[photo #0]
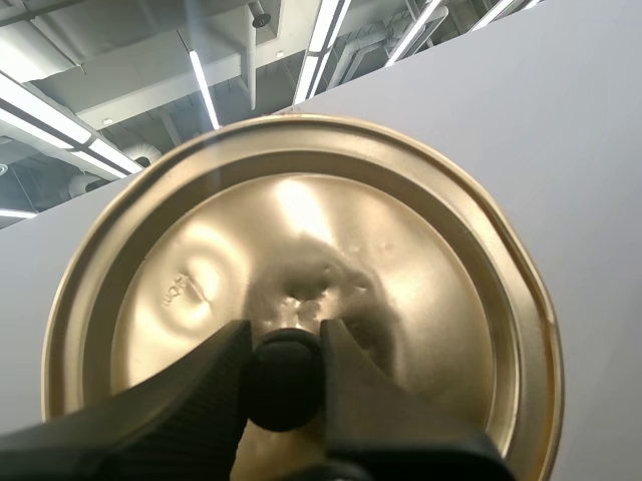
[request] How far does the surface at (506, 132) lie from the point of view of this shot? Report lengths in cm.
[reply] 43.4cm
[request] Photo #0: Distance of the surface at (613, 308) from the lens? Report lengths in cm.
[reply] 40.0cm
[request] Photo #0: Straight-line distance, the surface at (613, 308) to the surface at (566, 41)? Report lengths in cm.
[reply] 30.6cm
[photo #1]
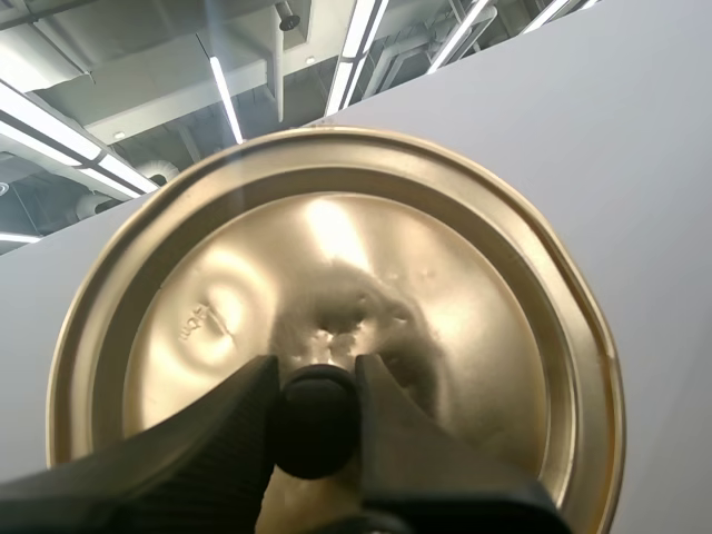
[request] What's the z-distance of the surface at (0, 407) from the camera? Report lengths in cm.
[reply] 33.0cm
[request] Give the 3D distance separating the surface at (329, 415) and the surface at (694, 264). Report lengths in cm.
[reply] 47.5cm
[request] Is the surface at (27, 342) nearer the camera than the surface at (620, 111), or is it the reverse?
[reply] the surface at (27, 342)
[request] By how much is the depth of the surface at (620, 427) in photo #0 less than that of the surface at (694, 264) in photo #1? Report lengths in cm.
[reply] 6.8cm
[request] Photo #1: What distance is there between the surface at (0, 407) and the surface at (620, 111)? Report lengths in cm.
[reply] 61.8cm
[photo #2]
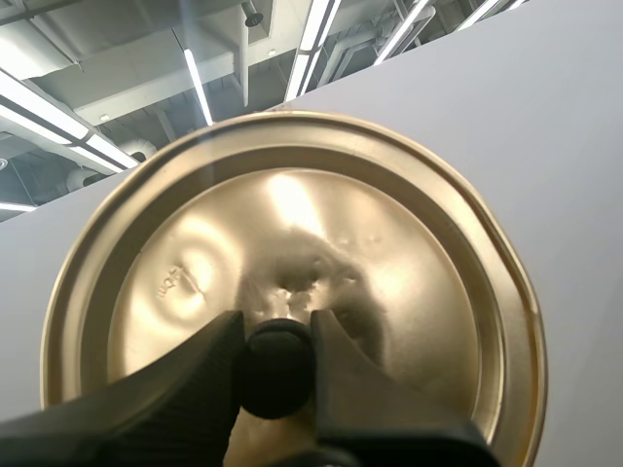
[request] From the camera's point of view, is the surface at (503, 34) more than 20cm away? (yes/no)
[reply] yes
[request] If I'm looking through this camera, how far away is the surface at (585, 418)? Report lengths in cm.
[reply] 45.5cm
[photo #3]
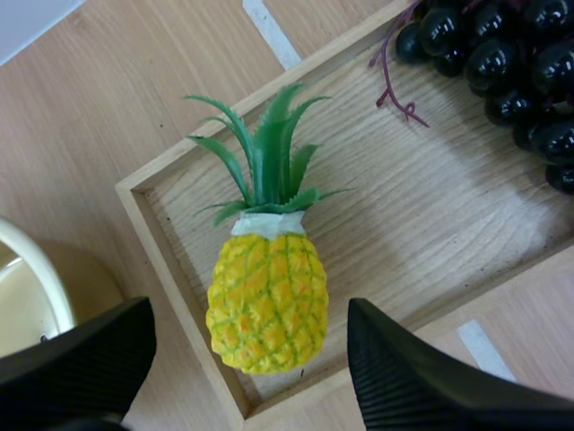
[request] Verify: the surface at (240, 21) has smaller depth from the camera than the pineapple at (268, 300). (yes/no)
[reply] no
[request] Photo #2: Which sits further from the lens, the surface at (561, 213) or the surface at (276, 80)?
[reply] the surface at (276, 80)
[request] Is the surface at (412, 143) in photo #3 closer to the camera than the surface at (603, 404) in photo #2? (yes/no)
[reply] yes
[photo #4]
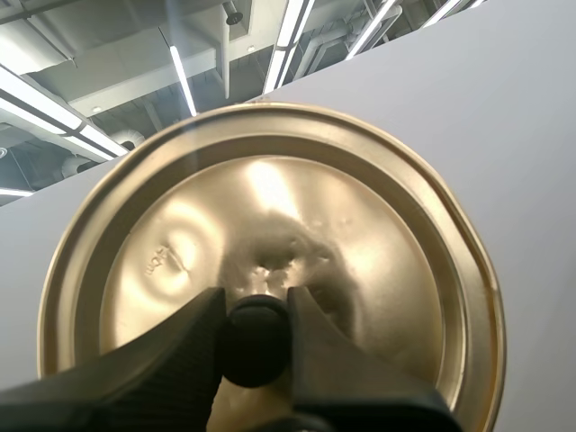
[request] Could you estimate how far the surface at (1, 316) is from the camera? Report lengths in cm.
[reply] 33.5cm
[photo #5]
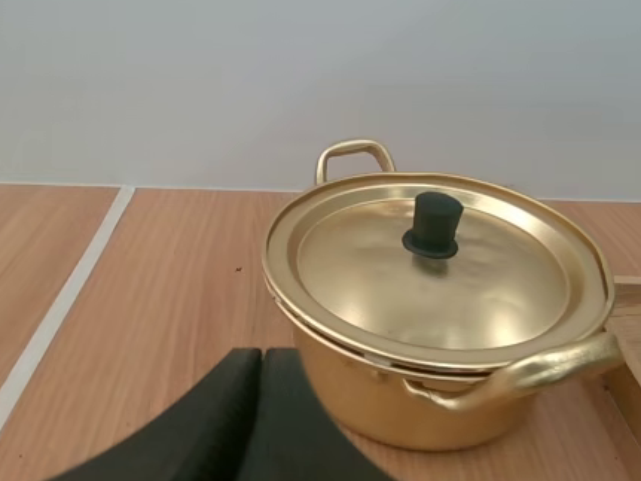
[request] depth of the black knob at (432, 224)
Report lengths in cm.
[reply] 27.3cm
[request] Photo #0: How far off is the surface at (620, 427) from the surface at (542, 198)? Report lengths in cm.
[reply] 23.8cm
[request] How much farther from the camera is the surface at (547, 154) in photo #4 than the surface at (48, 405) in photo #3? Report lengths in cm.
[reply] 37.7cm
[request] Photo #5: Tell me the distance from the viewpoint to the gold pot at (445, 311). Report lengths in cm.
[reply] 24.9cm
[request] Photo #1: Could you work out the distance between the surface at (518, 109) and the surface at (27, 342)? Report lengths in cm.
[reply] 48.4cm
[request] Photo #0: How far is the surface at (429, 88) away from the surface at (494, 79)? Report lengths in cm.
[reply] 7.7cm
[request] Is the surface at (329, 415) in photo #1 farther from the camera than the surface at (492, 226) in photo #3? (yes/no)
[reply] no
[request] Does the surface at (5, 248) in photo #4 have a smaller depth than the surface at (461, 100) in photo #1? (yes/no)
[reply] yes
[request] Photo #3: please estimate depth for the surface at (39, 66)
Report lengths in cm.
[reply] 25.6cm
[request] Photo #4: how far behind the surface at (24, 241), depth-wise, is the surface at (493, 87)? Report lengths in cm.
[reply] 9.4cm
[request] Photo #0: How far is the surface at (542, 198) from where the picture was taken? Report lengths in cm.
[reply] 43.6cm
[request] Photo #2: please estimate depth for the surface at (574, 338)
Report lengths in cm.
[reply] 45.1cm
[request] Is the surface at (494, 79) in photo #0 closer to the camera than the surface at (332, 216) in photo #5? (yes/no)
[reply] no
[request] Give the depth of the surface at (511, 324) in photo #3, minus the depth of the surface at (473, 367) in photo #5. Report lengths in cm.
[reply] -3.5cm
